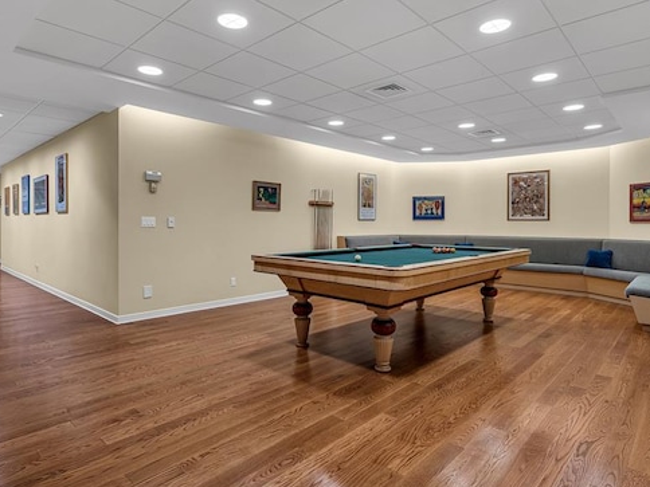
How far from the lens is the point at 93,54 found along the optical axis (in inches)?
124

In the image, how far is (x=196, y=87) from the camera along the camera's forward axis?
3.99 metres

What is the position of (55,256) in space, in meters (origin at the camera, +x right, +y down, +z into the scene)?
(-4.24, 0.21, 6.20)

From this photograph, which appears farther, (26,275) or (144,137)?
(26,275)

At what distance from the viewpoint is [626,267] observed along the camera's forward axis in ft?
20.2

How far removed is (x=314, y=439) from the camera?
7.15 ft

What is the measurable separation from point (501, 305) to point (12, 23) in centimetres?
612

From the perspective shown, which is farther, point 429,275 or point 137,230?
point 137,230

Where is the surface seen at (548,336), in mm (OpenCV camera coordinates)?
(2299, 949, 4217)

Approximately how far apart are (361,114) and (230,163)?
1.93 metres

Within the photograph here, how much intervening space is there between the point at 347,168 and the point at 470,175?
2.70m

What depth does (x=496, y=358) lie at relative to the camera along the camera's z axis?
3492 mm

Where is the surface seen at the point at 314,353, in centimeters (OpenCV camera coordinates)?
(-9, 97, 358)

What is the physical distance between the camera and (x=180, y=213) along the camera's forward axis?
16.5 feet

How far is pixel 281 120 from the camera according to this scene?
5194 millimetres

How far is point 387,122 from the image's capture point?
5.42m

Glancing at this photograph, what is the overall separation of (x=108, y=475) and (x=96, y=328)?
291 centimetres

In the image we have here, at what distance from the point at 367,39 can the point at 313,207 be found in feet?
13.2

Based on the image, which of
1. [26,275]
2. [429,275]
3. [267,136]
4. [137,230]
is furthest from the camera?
[26,275]

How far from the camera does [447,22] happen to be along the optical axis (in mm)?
2719

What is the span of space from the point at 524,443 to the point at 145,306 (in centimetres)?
410

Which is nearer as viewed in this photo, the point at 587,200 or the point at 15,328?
the point at 15,328

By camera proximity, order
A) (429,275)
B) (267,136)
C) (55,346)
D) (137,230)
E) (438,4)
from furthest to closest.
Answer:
(267,136) > (137,230) > (55,346) > (429,275) > (438,4)
